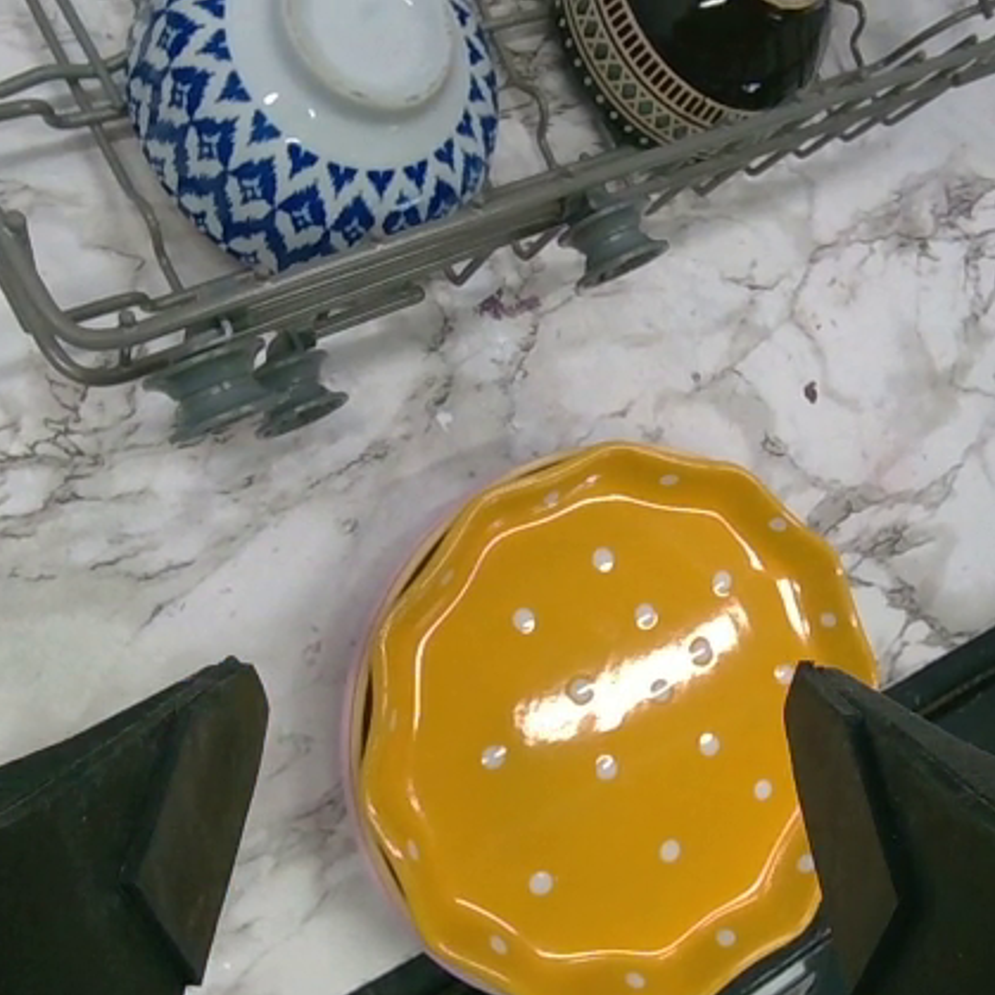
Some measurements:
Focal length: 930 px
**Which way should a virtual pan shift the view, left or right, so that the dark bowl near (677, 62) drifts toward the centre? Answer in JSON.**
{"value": "right"}

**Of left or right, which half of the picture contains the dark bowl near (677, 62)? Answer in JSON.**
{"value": "right"}

